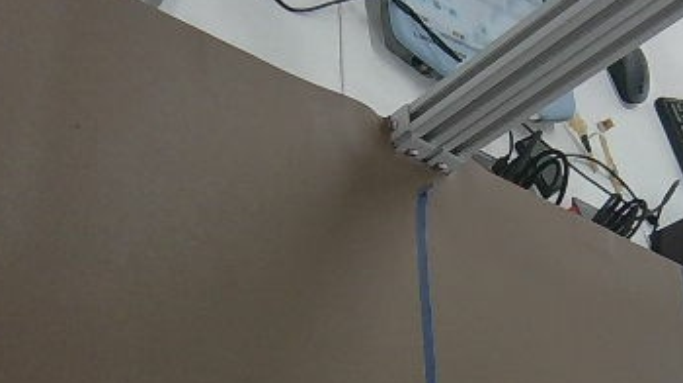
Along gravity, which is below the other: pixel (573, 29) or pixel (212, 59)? The one that's lower is pixel (212, 59).
